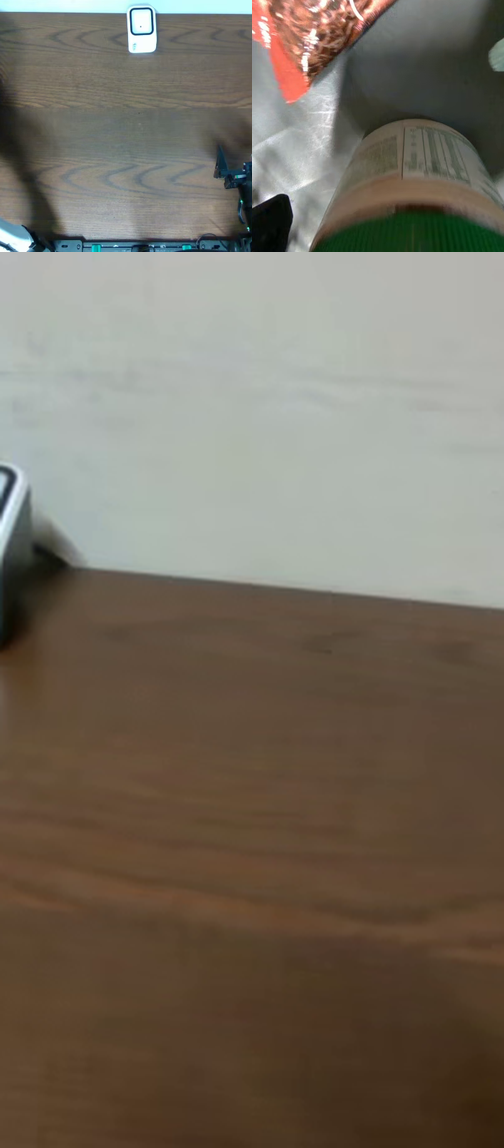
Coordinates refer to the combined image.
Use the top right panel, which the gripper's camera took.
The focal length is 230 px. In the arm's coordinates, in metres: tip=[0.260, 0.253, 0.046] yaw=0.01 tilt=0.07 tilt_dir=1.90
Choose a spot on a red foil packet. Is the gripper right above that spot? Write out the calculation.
Red foil packet: at (312, 40)
Spot straight below the gripper: (398, 169)
Gap right in the picture ~ -0.031 m
Gap up in the picture ~ 0.064 m
Picture right, in the arm's axes = (cos(yaw), sin(yaw)) = (cos(0.01), sin(0.01)) = (1.000, 0.010)
Picture up, in the arm's axes = (-sin(yaw), cos(yaw)) = (-0.010, 1.000)
Move = gap right * picture right + gap up * picture up = -0.031 * (1.000, 0.010) + 0.064 * (-0.010, 1.000) = (-0.032, 0.064) m
New position = tip + move = (0.260, 0.253) + (-0.032, 0.064) = (0.228, 0.317) m
Length of the move = sqrt((-0.032)**2 + 0.064**2) = 0.072 m
Lined up (within 0.02 m)? 0.072 >= 0.02, so no
